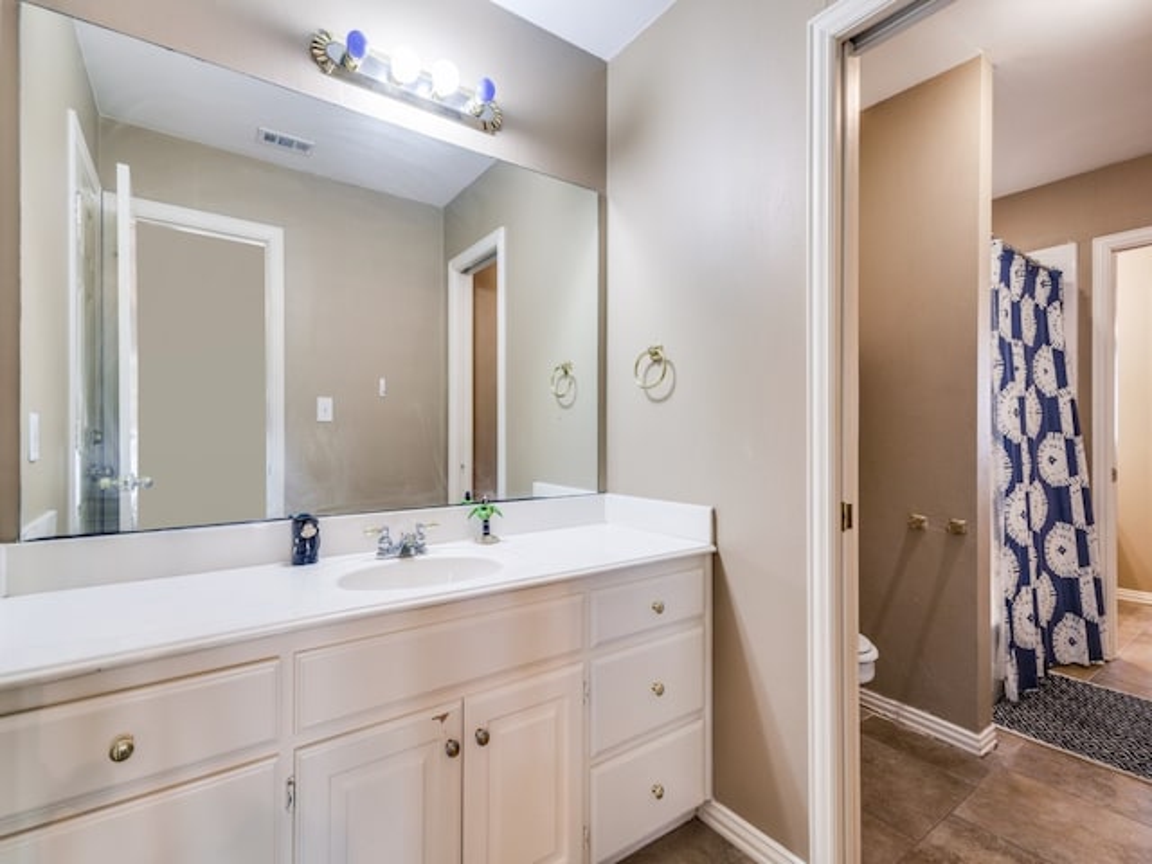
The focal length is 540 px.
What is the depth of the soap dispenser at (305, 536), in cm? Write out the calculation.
Edges: (306, 513), (305, 565)
Real size ≈ 13.5 cm
Size in the image = √((306 − 305)² + (565 − 513)²) = 52 px
Distance = focal length × real size ÷ size in the image = 540 × 13.5 ÷ 52 = 140.2 cm
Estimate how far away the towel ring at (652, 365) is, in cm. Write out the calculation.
Edges: (652, 345), (652, 389)
Real size ≈ 15.2 cm
Size in the image = 389 − 345 = 44 px
Distance = focal length × real size ÷ size in the image = 540 × 15.2 ÷ 44 = 186.5 cm
